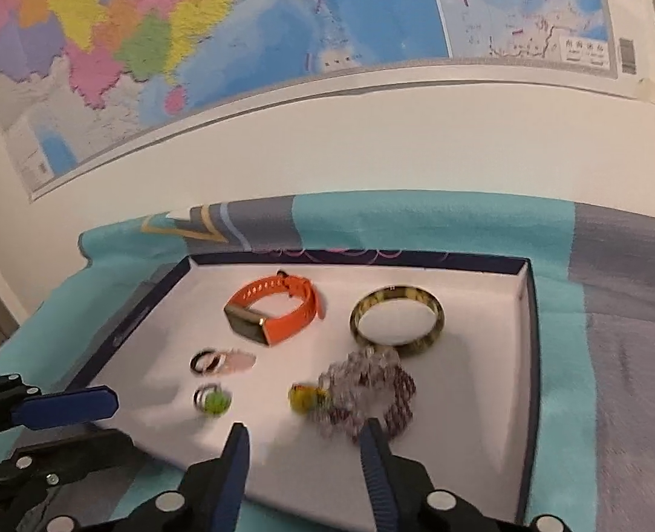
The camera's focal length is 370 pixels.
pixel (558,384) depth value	17 cm.
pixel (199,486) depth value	7 cm.
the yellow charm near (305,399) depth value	19 cm.
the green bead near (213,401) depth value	21 cm.
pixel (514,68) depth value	23 cm.
